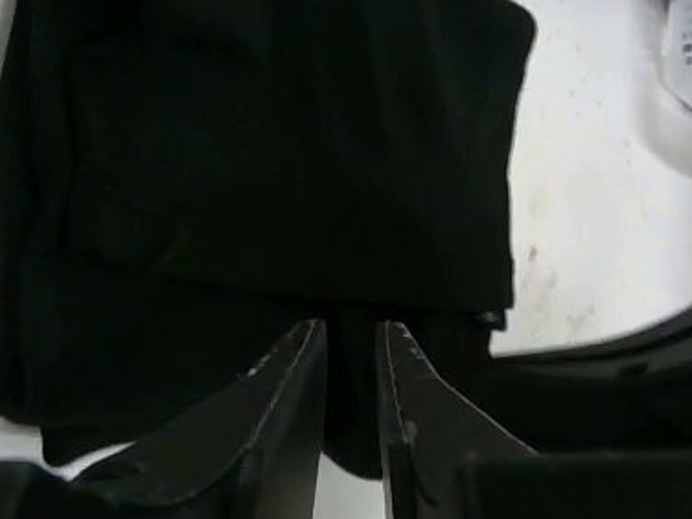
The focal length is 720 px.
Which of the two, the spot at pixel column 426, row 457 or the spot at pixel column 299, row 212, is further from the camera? The spot at pixel column 299, row 212.
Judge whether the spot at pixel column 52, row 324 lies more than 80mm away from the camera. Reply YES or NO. YES.
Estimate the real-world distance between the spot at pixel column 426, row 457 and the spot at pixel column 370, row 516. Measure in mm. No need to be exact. 227mm.
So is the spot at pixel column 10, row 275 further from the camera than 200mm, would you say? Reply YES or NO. NO.
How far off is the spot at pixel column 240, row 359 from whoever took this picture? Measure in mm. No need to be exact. 221mm.
